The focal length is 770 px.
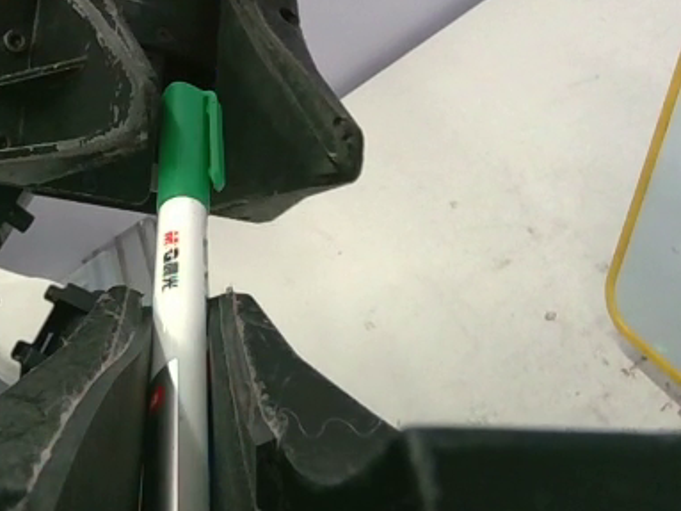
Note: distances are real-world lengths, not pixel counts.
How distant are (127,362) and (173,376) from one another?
0.02m

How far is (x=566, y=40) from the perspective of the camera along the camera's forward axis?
2.288ft

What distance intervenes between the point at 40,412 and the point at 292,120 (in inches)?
4.85

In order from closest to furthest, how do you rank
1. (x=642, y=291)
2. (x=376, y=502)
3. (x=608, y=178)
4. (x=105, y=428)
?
(x=376, y=502)
(x=105, y=428)
(x=642, y=291)
(x=608, y=178)

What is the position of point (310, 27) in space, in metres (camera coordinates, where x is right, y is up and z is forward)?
(-0.031, 0.226, 0.763)

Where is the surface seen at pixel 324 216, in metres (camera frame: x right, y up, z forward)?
(-0.016, 0.035, 0.692)

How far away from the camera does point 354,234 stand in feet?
2.16

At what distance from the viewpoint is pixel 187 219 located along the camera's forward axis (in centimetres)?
14.4

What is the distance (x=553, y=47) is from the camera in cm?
69.7

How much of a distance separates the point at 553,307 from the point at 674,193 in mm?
124

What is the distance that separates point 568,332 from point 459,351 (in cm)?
6.8

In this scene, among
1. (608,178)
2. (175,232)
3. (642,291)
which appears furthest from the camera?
(608,178)

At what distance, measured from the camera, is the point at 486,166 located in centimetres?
64.0

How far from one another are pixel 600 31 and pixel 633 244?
0.29 metres

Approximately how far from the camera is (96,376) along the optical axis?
0.09 meters

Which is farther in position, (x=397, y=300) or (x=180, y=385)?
(x=397, y=300)

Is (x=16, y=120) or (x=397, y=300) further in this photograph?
(x=397, y=300)

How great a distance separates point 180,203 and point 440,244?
18.54 inches

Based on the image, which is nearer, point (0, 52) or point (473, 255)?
point (0, 52)

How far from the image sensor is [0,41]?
0.20 meters

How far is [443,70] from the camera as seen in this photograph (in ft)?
2.47

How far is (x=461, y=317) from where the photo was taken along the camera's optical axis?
1.818 feet

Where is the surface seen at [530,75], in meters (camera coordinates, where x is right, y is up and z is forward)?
(0.158, 0.154, 0.688)
